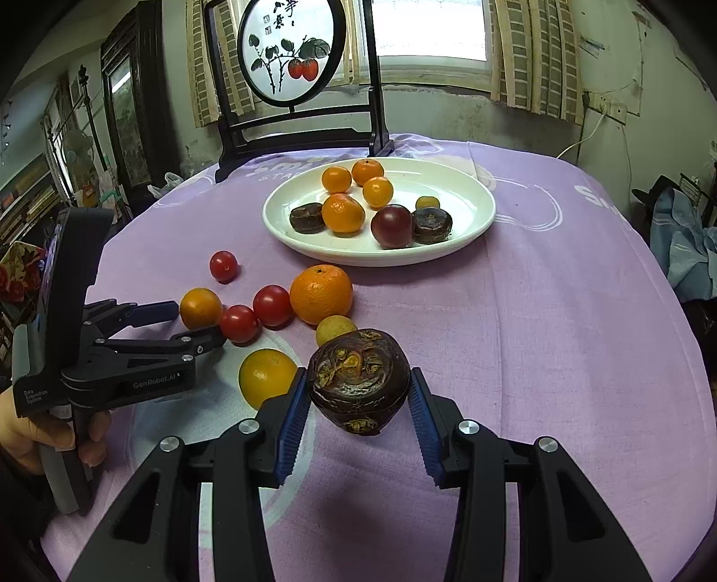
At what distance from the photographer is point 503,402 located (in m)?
0.145

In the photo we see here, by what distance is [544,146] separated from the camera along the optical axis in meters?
0.761

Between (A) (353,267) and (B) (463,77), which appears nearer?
(A) (353,267)

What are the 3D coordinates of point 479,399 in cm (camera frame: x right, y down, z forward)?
(7.3, 5.7, 15.0)

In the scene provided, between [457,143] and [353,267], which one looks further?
[457,143]

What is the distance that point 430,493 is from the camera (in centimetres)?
11.6

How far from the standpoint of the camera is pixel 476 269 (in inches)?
9.06

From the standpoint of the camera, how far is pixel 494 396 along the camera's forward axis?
149 mm

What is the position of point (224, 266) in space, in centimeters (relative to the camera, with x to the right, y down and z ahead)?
(-12.8, -3.7, 23.9)

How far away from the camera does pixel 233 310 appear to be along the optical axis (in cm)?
18.4

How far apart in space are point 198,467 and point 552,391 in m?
0.190

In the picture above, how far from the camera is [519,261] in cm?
22.8

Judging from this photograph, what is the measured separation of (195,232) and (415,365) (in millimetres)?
347

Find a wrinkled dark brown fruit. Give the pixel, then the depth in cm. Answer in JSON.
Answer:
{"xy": [359, 385], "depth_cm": 10.1}

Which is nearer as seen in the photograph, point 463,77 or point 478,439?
point 478,439

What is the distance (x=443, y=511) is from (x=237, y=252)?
300 millimetres

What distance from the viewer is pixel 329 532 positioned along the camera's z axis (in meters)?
0.105

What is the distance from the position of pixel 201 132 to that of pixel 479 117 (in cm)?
140.2
